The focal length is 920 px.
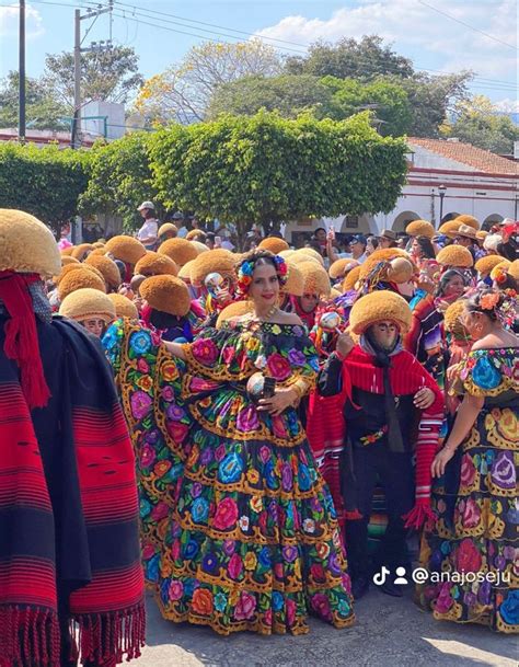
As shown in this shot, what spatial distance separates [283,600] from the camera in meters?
4.59

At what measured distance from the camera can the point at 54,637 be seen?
262 cm

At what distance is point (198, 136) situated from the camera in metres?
20.5

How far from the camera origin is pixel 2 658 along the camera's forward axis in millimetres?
2607

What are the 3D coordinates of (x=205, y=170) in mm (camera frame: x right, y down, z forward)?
(-1183, -3561, 20156)

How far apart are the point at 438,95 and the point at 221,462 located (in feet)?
185

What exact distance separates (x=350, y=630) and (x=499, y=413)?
4.39 ft

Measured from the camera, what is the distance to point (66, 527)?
2719 mm

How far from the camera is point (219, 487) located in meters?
4.61

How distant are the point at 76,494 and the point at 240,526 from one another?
1.93m

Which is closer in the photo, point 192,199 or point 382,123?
point 192,199

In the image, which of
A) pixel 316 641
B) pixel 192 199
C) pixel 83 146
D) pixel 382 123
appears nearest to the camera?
pixel 316 641

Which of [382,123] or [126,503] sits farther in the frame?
[382,123]

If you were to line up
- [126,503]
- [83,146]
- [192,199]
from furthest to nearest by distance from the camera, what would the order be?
[83,146]
[192,199]
[126,503]

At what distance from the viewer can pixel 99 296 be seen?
16.8ft

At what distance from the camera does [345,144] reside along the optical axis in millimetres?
21406

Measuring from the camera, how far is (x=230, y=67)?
57062mm

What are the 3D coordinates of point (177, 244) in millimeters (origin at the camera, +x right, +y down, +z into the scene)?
(-720, -783, 8156)

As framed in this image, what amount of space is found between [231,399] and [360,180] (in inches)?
690

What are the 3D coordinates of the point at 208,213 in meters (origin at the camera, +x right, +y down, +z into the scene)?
(-1.13, -2.66, 20.41)

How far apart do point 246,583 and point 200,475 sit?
58 cm

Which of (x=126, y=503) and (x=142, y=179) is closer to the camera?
(x=126, y=503)

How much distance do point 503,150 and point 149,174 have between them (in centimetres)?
4403
